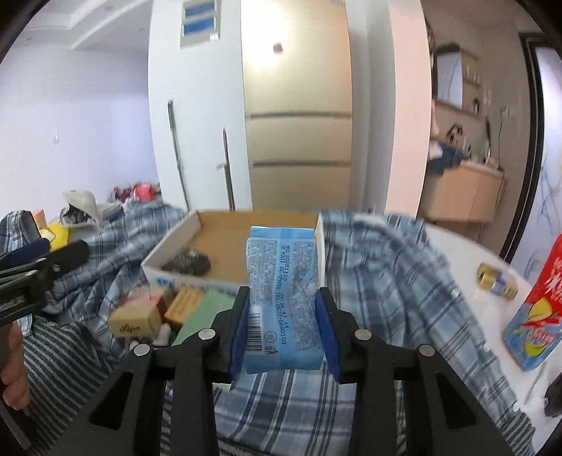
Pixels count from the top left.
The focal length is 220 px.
Report the depth value at point (423,131). Answer: 96.3cm
What is the true 3D distance from point (382,346) to point (160,69)? Answer: 201.9cm
Give me the range from the camera to point (382,346). Answer: 6.4cm
